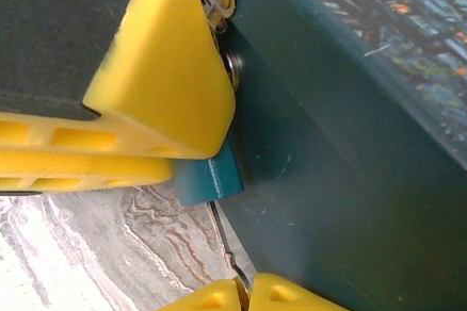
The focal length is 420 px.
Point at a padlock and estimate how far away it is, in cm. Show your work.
Position in the image: (211, 178)
Edge pixels: (175, 182), (238, 164)
Size in the image = √((238 - 175)² + (182 - 164)²) = 66 px
Physical size ≈ 1.6 cm
Depth = focal length × physical size / size in the image = 420 × 1.6 / 66 = 10.2 cm
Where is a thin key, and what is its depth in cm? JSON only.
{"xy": [224, 247], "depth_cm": 14.6}
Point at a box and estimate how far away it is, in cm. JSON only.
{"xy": [354, 185], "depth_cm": 6.9}
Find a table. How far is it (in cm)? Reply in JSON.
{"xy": [13, 260], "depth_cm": 15.0}
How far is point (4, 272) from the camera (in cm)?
14.7
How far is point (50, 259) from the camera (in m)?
0.149
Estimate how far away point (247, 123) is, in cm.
10.0
